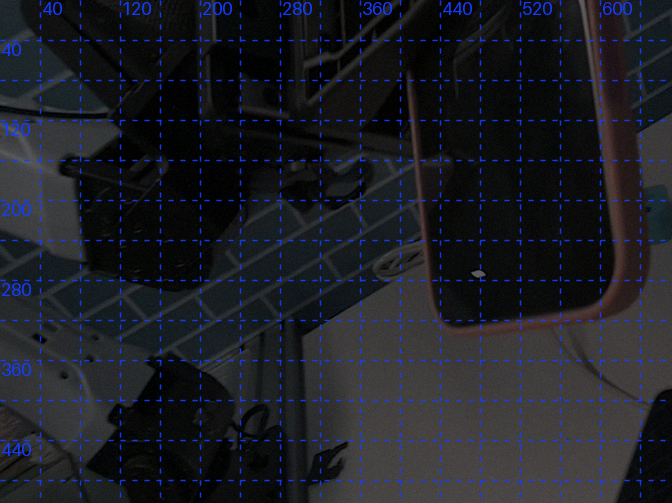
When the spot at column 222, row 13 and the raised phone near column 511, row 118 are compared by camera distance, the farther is the spot at column 222, row 13.
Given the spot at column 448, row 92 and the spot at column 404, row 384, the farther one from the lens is the spot at column 404, row 384.
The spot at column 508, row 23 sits 14.3 cm from the camera.
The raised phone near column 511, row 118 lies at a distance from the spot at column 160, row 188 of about 19.7 cm.
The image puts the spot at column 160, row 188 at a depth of 29.7 cm.
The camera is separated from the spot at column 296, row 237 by 70.3 cm.
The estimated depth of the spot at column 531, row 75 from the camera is 13.6 cm.
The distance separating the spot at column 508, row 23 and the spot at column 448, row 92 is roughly 2.7 cm.
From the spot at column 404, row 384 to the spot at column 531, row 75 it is 42.0 cm.
